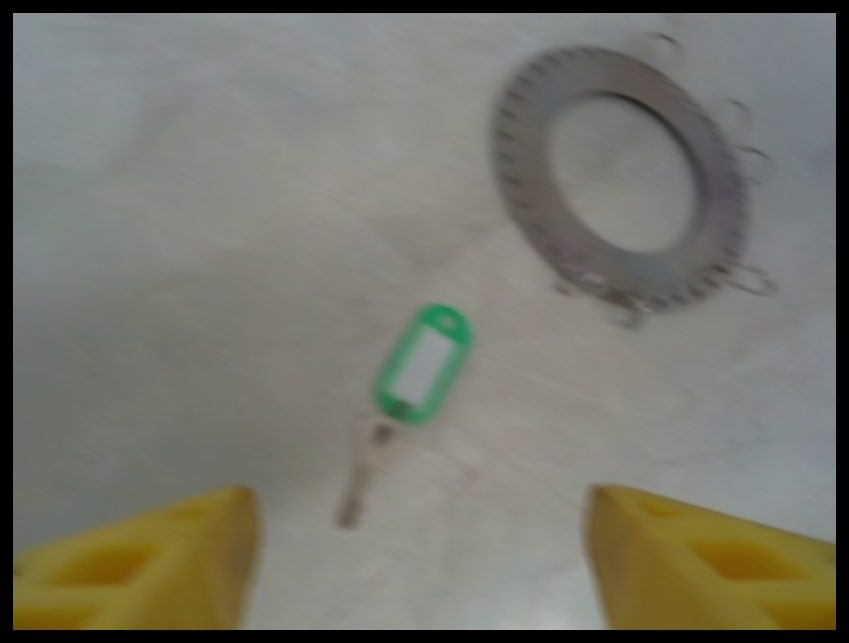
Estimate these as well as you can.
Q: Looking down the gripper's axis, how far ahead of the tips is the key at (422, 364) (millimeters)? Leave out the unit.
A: 94
